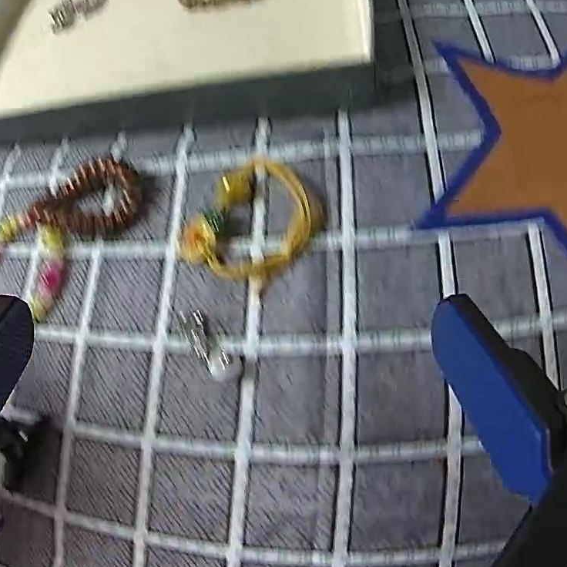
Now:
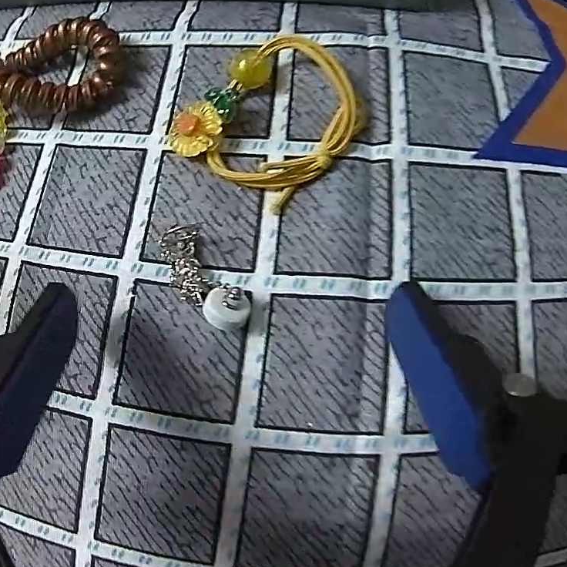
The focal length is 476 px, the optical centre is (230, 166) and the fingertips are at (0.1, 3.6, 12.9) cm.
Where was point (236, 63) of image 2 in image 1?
[224, 187]
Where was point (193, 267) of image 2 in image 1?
[202, 337]
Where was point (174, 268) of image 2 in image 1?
[190, 339]
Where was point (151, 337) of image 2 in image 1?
[178, 388]
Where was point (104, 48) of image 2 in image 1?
[127, 182]
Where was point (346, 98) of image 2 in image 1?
[303, 207]
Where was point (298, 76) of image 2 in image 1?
[271, 186]
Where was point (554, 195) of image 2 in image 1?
[481, 253]
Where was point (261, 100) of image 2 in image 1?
[244, 209]
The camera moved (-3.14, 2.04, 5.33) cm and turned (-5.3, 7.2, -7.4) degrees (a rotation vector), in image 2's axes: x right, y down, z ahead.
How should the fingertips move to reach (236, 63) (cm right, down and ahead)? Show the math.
In image 1: (224, 187)
Lens distortion: small
Without the rotation = (224, 187) rotated by (5.3, -7.2, 7.4) degrees = (164, 138)
Parallax in y = 138 - 63 = 75 px
Pixels from centre = 138 - 166 = -28 px
Depth = (focal length * move down - pixels from centre * move ahead) / parallax = (476 * 2.04 - (-28) * 5.33) / 75 = (971.04 - (-149.24)) / 75 = 1120.28 / 75 = 14.9 cm
Right of the camera = (x - centre x) * depth / focal length = (236 - 230) * 14.9 / 476 = 0.2 cm
Down from the camera = (y - centre y) * depth / focal length = (63 - 166) * 14.9 / 476 = -3.2 cm
Offset = (right, down, depth) - fingertips = (0.2, -3.2, 14.9) - (0.1, 3.6, 12.9) = (0.1, -6.8, 2.0) cm
Is that point where the fingertips would close? no
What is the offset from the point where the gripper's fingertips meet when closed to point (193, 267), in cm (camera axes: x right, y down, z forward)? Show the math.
In image 1: (202, 337)
Lens distortion: small
Without the rotation = (202, 337) rotated by (5.3, -7.2, 7.4) degrees = (124, 283)
Parallax in x = 124 - 193 = -69 px
Pixels from centre = 124 - 230 = -106 px
Depth = (focal length * move right - pixels from centre * move ahead) / parallax = (476 * (-3.14) - (-106) * 5.33) / (-69) = (-1494.64 - (-564.98)) / (-69) = -929.66 / (-69) = 13.5 cm
Right of the camera = (x - centre x) * depth / focal length = (193 - 230) * 13.5 / 476 = -1.0 cm
Down from the camera = (y - centre y) * depth / focal length = (267 - 166) * 13.5 / 476 = 2.9 cm
Offset = (right, down, depth) - fingertips = (-1.0, 2.9, 13.5) - (0.1, 3.6, 12.9) = (-1.1, -0.7, 0.6) cm
Is that point where the fingertips would close? maybe
